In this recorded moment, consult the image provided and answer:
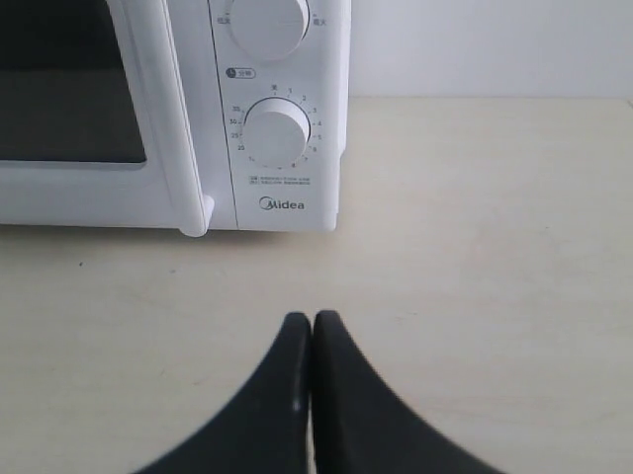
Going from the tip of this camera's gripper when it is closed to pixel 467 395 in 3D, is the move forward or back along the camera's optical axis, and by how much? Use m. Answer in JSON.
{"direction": "forward", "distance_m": 0.182}

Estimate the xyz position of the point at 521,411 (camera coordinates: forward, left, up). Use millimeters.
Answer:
(293, -123, -116)

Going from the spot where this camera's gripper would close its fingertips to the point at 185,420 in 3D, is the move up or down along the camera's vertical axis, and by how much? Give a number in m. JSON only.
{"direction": "down", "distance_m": 0.088}

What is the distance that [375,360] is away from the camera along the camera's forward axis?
1.058ft

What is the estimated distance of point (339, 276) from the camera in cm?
38.8

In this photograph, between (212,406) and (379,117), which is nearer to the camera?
(212,406)

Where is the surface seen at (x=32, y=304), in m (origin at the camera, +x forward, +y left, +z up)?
(0.364, 0.209, -0.065)

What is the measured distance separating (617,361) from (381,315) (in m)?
0.15

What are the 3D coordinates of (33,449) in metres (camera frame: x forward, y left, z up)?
(0.275, 0.158, -0.131)

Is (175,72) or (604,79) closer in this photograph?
(175,72)

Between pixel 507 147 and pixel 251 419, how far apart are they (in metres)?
0.55

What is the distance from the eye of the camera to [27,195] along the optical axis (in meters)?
0.36

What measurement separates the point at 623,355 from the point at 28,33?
0.43 meters

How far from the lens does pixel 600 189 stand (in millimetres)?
489

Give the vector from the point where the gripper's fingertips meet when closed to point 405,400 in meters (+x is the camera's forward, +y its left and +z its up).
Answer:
(0.179, -0.055, -0.081)

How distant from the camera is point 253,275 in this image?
1.275ft

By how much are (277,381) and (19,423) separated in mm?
279

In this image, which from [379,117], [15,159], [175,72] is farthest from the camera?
[379,117]

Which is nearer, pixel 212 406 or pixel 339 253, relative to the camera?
pixel 212 406

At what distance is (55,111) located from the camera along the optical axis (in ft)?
1.09

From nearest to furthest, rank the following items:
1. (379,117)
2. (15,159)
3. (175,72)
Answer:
(175,72) < (15,159) < (379,117)

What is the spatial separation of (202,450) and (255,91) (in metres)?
0.29

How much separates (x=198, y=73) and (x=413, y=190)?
253mm

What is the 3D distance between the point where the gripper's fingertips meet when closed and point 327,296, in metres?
0.25

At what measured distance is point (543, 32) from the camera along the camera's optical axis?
2.055 ft

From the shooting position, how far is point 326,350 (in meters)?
0.10

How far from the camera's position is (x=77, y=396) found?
0.990 feet
